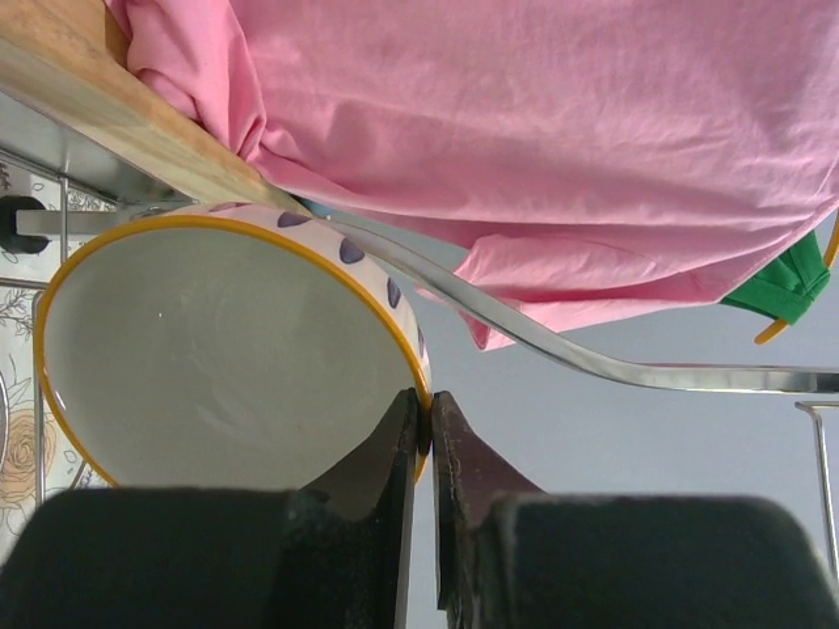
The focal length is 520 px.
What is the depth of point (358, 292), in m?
0.138
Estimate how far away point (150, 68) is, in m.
0.256
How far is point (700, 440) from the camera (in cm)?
63.0
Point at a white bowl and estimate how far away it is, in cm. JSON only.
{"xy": [226, 346], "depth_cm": 16.1}
